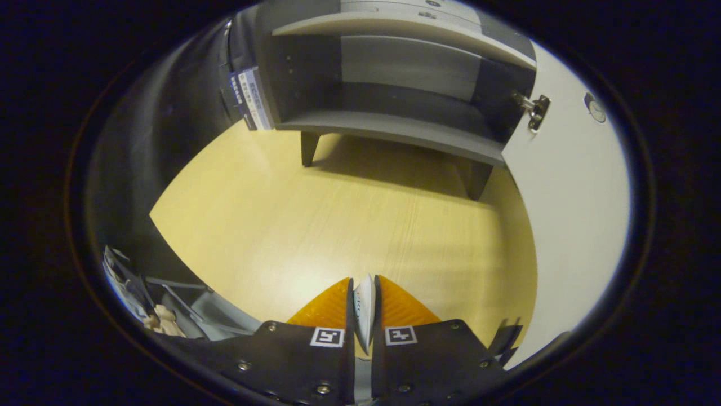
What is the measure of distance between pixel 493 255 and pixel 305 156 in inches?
14.11

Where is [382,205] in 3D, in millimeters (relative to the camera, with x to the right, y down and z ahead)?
(25, -8, 268)

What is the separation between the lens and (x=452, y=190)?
278 mm

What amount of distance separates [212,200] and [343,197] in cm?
29.1

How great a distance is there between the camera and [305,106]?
24.9cm

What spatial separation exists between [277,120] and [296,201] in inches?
5.76

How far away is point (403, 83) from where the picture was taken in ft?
1.104

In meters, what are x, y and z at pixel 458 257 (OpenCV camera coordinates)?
(0.126, 0.072, 0.218)

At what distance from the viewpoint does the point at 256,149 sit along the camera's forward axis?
0.373 meters

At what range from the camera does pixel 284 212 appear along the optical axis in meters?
0.269

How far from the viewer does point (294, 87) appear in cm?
20.9

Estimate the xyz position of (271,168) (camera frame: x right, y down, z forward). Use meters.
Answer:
(-0.185, -0.096, 0.327)

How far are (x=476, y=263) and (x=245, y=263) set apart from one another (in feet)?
1.080

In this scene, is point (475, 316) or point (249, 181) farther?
point (249, 181)

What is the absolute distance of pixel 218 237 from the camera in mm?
246

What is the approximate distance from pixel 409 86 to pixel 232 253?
1.762 ft

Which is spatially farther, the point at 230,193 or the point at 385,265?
the point at 230,193

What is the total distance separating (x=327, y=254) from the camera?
0.230 m

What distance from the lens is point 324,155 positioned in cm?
33.6

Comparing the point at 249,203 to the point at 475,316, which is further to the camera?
the point at 249,203

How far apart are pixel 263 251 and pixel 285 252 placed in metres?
0.037
